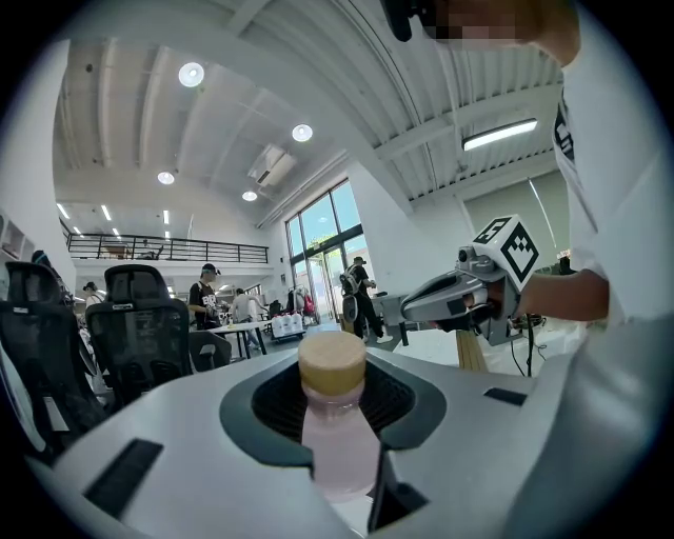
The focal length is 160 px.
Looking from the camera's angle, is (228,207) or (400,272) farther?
(228,207)

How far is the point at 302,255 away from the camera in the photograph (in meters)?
5.53

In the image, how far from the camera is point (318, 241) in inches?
204.32

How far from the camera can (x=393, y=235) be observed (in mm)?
3465

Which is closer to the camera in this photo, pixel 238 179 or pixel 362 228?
pixel 362 228

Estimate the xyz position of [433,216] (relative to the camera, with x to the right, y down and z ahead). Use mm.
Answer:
(2056, -1134, 2941)

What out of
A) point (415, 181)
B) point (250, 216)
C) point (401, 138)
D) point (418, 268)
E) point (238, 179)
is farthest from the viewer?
point (250, 216)

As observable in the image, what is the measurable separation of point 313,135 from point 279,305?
212.46 inches

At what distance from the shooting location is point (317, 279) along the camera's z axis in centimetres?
528.5

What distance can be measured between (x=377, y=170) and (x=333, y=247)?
3187 mm

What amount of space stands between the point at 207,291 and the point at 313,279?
3714 mm

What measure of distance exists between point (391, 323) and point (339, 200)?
12.519 ft

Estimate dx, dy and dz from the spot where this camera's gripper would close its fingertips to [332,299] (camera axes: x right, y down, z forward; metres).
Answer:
(-0.106, 0.868, 4.816)

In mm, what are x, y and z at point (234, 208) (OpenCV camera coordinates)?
(-4052, -2465, 5536)

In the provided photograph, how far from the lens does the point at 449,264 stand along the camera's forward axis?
2769mm

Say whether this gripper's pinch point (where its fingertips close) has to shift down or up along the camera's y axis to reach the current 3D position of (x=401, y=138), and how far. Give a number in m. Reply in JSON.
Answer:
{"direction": "up", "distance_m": 1.598}

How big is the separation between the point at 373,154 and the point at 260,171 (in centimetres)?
378.3

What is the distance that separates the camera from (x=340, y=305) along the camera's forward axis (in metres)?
4.74

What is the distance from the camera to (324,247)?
16.266ft

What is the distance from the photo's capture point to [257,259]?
6.07 meters

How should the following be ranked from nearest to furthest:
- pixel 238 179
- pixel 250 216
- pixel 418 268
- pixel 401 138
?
pixel 401 138
pixel 418 268
pixel 238 179
pixel 250 216

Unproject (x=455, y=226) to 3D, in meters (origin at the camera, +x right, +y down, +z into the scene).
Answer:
(2.405, -0.871, 2.689)

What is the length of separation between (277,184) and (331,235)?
9.070ft

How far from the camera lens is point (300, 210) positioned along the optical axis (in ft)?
18.34

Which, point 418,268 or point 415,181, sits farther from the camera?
point 418,268

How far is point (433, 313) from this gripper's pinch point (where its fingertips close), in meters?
0.13

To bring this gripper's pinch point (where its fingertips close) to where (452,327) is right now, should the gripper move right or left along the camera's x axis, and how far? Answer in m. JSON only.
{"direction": "right", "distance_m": 0.168}
